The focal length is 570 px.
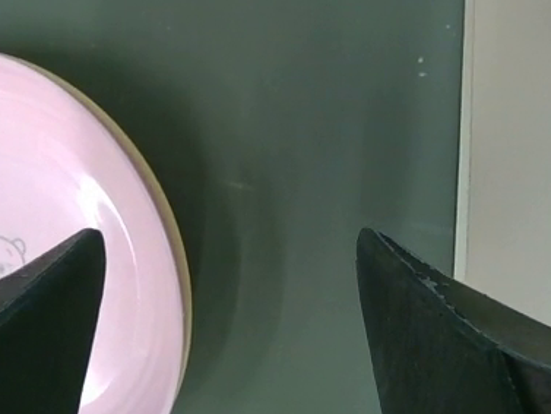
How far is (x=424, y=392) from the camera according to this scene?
0.10 m

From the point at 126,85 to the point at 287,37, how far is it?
0.231ft

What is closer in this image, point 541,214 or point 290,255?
point 541,214

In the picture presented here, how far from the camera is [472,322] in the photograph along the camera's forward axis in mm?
91

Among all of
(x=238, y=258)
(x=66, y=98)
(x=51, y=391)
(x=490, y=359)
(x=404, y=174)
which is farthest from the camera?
(x=238, y=258)

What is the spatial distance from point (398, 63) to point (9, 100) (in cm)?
15.4

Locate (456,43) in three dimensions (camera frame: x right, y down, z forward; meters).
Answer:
(0.065, -0.059, 0.206)

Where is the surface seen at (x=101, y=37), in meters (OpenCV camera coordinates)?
(-0.073, -0.071, 0.232)

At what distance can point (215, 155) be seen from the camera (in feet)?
0.76

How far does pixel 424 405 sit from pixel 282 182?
0.14 m

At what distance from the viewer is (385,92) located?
21.5 cm

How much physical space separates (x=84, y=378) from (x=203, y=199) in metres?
0.12

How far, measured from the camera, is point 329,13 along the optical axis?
0.697 feet

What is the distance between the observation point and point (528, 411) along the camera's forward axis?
0.07 meters

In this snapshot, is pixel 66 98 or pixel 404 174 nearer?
pixel 66 98

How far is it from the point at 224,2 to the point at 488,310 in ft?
0.55

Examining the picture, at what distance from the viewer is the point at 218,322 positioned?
0.25 metres

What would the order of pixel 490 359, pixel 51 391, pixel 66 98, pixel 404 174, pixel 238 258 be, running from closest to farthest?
1. pixel 490 359
2. pixel 51 391
3. pixel 66 98
4. pixel 404 174
5. pixel 238 258

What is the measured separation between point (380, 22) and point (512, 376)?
0.544ft

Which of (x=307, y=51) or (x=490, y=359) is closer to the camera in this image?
(x=490, y=359)

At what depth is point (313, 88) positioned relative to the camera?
0.22m

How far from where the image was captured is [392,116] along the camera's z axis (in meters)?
0.22

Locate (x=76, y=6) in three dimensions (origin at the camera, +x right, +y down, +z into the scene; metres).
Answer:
(-0.084, -0.084, 0.231)
